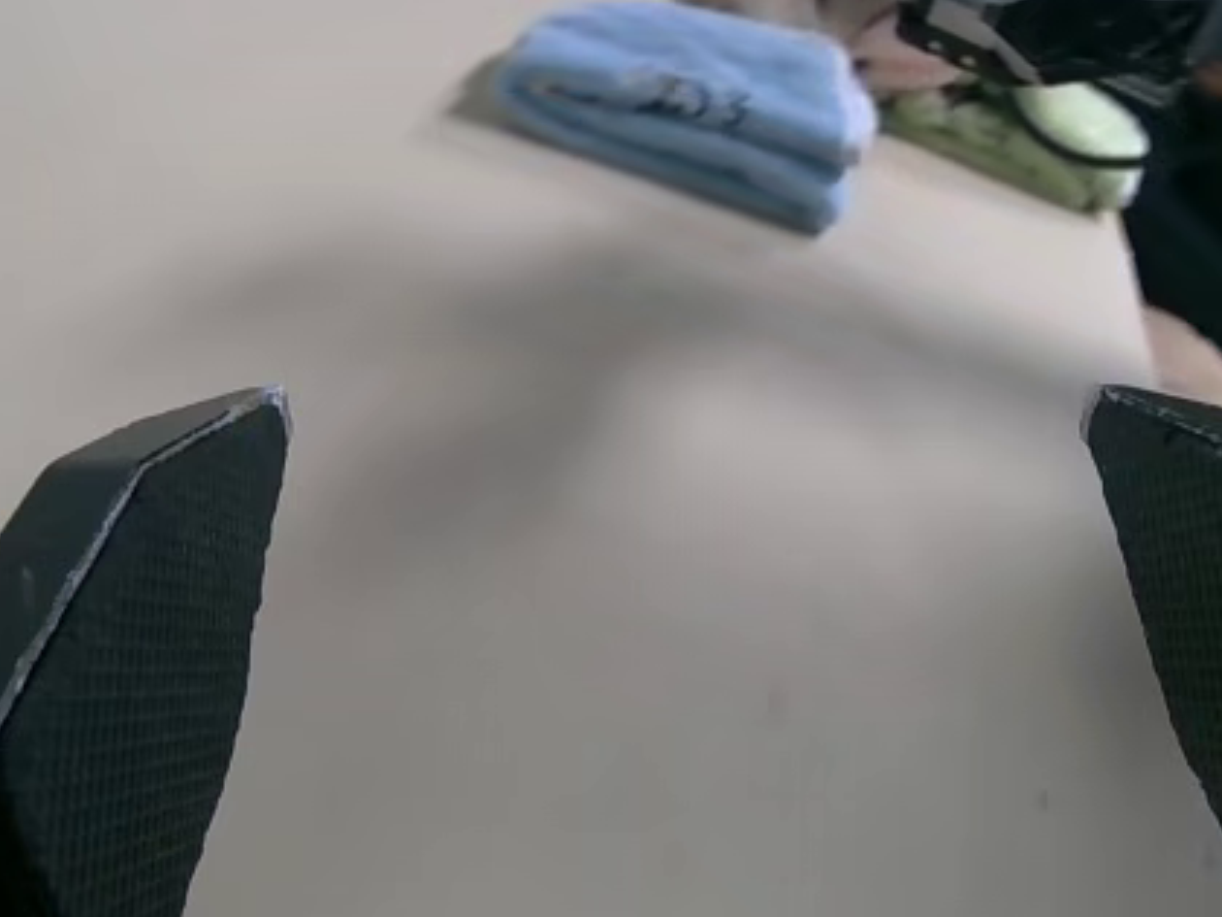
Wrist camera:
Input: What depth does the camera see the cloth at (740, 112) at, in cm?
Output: 48.0
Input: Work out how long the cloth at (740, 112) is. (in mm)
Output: 156
